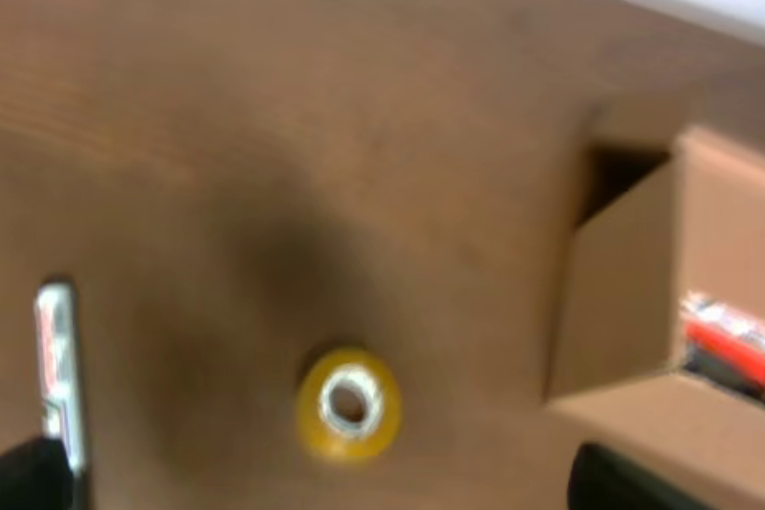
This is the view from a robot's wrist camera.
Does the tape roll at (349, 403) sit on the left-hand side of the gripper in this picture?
Nope.
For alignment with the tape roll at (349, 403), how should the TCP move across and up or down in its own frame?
Right by 0.019 m and down by 0.119 m.
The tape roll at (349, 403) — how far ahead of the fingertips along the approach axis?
Approximately 0.163 m.
